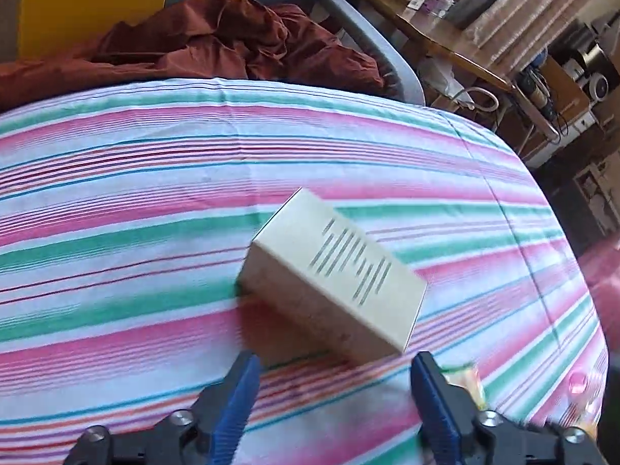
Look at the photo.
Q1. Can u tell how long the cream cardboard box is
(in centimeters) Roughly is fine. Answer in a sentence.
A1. Along its longest axis, the cream cardboard box measures 10 cm.

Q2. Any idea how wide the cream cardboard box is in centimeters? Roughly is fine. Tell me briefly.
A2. The cream cardboard box is roughly 7 cm across.

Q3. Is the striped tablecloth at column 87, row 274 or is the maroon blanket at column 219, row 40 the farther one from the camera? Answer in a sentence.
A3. Between the striped tablecloth and the maroon blanket, the greater distance from the camera belongs to the maroon blanket.

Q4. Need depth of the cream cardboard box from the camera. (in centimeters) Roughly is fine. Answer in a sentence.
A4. The camera sees the cream cardboard box at a depth of 16 cm.

